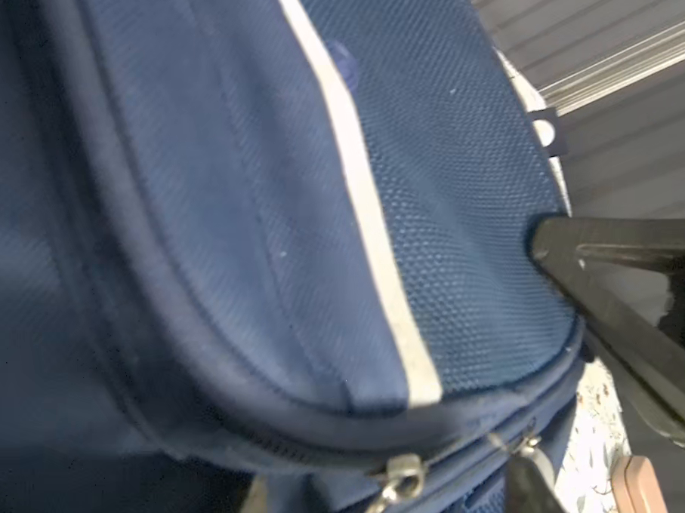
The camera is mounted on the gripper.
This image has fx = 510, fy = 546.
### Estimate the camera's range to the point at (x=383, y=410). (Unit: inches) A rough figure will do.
It's roughly 4 in from the lens.

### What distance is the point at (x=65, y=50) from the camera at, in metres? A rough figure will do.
I'd say 0.08 m.

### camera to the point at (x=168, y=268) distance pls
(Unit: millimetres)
Around 76 mm.

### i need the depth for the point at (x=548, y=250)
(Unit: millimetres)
The point at (x=548, y=250) sits about 159 mm away.

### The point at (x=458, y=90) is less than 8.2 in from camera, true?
yes

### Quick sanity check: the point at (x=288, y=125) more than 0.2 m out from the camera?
no

